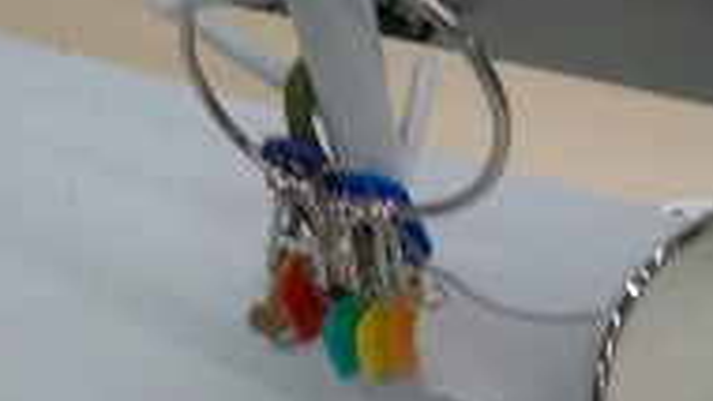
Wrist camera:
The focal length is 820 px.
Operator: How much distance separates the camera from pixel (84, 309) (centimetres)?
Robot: Roughly 37.0 centimetres from the viewpoint.
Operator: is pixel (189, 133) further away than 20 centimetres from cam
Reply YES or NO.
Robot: YES
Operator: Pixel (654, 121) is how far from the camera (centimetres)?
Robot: Depth: 41.1 centimetres.
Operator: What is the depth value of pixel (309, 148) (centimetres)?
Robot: Maybe 23.3 centimetres.
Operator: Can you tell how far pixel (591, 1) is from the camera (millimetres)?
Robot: That's 1396 millimetres.
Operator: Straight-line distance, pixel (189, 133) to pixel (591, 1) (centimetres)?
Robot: ~110.9 centimetres
